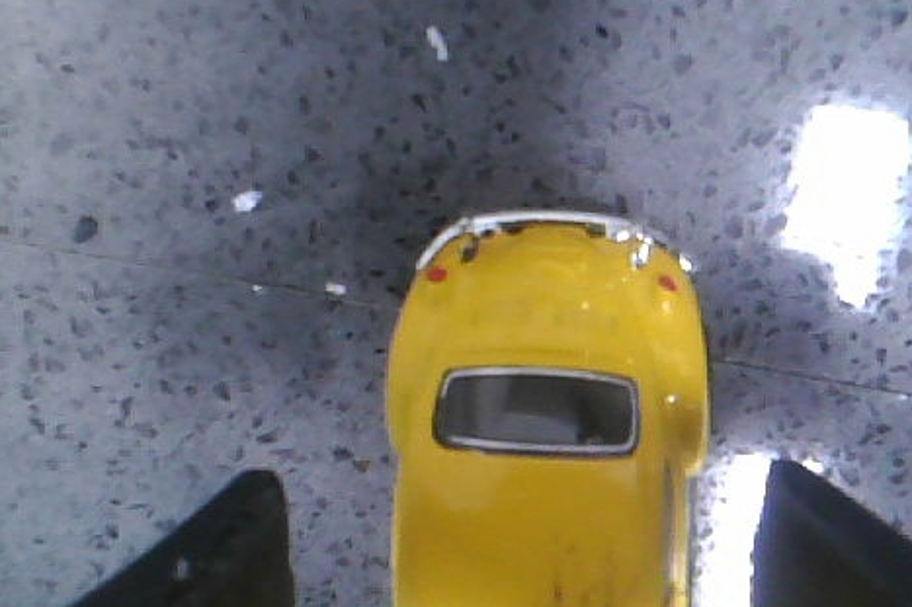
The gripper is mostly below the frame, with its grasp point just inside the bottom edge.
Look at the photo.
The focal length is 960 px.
How far is it from the fingertips to the yellow beetle at (547, 375) (cm)? -> 2.6 centimetres
